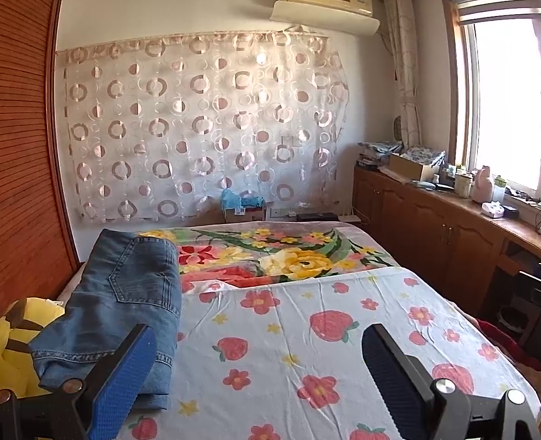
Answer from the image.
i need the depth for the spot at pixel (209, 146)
1.96 metres
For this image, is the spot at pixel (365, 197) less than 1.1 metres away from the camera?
no
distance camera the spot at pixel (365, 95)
2.09 metres
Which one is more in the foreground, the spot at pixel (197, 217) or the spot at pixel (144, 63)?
the spot at pixel (144, 63)
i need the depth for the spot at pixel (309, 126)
2.06 metres
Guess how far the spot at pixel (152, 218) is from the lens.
2.01 metres
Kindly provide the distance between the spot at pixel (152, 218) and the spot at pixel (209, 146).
0.69 metres
